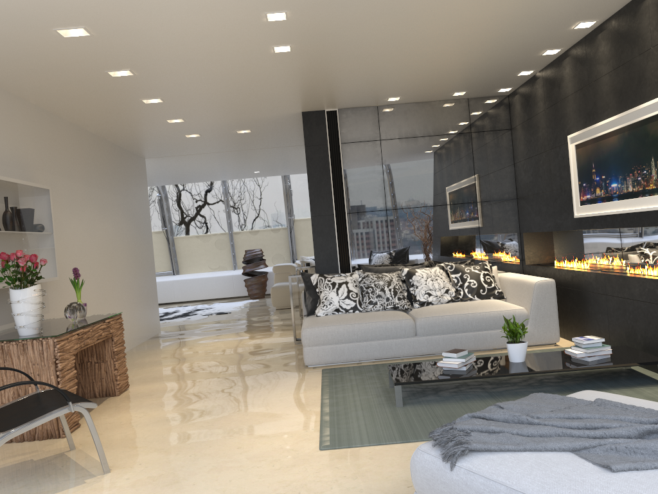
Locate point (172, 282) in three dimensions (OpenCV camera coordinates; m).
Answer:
(-4.02, 0.92, 14.63)

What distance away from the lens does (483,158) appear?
7159 millimetres

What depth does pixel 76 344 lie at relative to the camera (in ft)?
14.6

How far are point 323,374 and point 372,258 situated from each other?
6.91ft

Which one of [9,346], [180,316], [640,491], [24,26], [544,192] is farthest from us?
[180,316]

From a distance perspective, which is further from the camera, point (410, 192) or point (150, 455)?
point (410, 192)

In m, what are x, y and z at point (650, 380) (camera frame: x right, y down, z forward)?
(2.42, 1.00, 4.29)

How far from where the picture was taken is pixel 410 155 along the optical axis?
7138 millimetres

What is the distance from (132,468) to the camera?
3443 mm

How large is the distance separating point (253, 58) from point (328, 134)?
2264mm

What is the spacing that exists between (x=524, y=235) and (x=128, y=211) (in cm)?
556

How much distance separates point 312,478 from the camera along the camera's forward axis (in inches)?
121

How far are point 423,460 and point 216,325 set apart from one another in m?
7.92

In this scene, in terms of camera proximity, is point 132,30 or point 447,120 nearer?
point 132,30

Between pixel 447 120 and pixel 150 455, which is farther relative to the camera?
pixel 447 120

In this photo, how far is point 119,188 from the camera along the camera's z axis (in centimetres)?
808

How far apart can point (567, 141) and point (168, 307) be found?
423 inches

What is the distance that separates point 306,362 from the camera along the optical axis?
5.74 meters

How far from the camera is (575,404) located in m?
2.49

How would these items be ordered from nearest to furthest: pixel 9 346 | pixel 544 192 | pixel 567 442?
pixel 567 442 → pixel 9 346 → pixel 544 192

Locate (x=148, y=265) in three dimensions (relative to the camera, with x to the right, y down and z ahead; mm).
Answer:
(-2899, 293, 9132)

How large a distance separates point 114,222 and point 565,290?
5752mm

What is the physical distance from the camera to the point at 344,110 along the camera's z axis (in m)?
7.12
